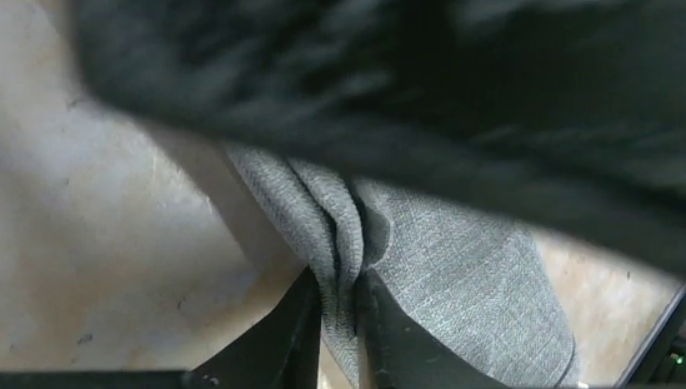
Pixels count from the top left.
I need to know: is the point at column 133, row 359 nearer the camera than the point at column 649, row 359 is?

Yes

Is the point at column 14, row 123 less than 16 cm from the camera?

Yes

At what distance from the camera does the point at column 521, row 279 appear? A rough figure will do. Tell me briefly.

Maybe 21 cm.

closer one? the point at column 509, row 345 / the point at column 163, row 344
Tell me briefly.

The point at column 163, row 344, by the look of it.

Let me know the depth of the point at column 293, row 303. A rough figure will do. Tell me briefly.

I'd say 11 cm.

